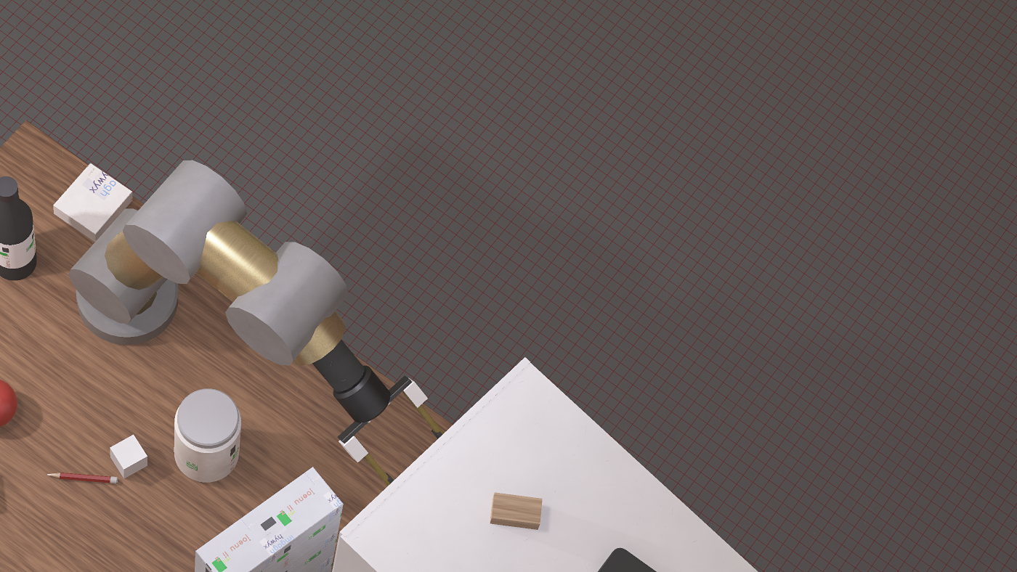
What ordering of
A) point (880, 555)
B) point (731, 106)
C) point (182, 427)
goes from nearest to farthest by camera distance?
point (182, 427), point (880, 555), point (731, 106)

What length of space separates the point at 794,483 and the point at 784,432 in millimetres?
97

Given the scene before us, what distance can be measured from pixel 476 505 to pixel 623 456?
0.19 metres

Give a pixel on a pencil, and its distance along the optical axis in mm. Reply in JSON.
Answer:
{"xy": [85, 477], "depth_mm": 3541}

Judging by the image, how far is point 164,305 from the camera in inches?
142.86

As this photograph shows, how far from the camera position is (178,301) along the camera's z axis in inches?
144.54

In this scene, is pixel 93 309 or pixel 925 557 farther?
pixel 925 557

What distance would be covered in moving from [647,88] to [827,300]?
52.4cm

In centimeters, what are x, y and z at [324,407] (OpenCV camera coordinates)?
(-25.2, 16.6, 363.3)

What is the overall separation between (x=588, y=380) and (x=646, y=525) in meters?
1.62

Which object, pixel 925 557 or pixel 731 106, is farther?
pixel 731 106

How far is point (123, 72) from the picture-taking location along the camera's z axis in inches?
190.33

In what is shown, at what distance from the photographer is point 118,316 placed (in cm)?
355.4

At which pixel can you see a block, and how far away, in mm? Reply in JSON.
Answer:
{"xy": [516, 511], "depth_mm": 3042}

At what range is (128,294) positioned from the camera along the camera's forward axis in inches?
138.10

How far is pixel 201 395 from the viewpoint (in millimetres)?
3471

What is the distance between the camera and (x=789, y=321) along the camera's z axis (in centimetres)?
478.7

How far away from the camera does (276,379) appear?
3.64 m

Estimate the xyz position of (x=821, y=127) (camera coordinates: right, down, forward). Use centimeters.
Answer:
(58.5, -29.6, 496.1)
